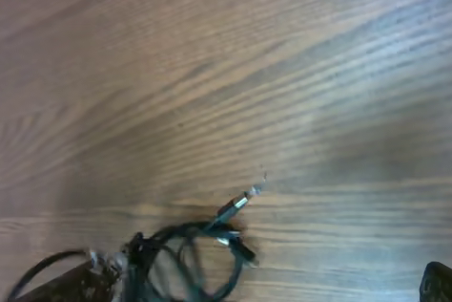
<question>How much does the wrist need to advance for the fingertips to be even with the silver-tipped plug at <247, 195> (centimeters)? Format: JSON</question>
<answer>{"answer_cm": 17.0}</answer>
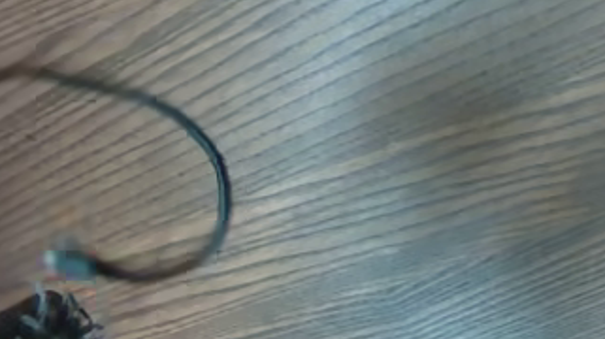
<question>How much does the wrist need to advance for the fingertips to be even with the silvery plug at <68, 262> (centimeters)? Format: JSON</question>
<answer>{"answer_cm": 20.0}</answer>
